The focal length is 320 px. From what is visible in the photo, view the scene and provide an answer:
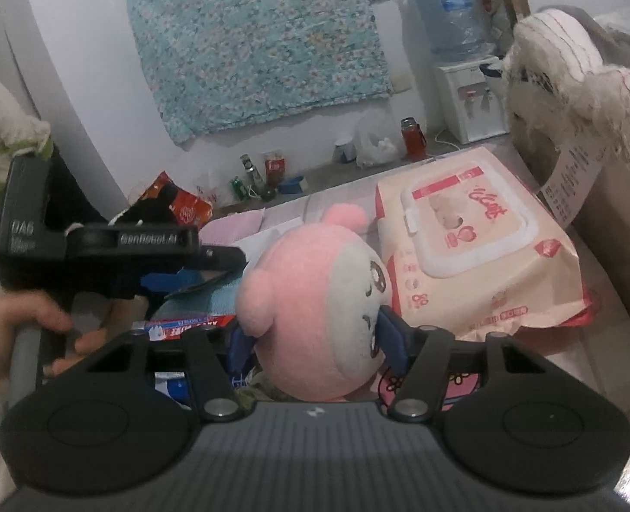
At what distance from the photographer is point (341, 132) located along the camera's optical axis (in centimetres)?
146.6

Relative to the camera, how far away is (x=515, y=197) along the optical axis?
0.170m

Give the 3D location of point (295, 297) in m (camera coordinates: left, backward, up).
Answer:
(0.007, -0.122, -0.016)

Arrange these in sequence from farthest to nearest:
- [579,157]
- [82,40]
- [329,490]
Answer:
[82,40] > [579,157] > [329,490]

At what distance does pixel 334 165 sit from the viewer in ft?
5.052

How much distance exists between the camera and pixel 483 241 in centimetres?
16.3

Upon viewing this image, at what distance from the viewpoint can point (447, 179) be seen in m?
0.218

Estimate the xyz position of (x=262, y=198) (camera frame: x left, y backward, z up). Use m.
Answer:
(0.272, -1.597, 0.294)

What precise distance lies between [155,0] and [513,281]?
1.825 m

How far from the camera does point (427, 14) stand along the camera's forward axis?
982mm

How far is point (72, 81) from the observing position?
0.976 m

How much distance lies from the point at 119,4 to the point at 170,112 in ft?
2.561

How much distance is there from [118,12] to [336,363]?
2013 mm

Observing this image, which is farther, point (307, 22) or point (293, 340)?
point (307, 22)

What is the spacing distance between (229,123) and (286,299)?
1570 mm

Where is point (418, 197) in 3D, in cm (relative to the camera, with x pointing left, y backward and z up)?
(-7.6, -22.0, 4.2)

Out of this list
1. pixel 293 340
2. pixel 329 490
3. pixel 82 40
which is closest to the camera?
pixel 329 490

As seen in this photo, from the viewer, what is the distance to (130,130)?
1342 millimetres

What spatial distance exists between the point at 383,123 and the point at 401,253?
138.7cm

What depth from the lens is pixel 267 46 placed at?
1211 millimetres

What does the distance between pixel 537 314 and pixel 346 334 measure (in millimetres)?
108

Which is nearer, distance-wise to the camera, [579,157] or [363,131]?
[579,157]

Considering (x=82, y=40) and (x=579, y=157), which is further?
(x=82, y=40)
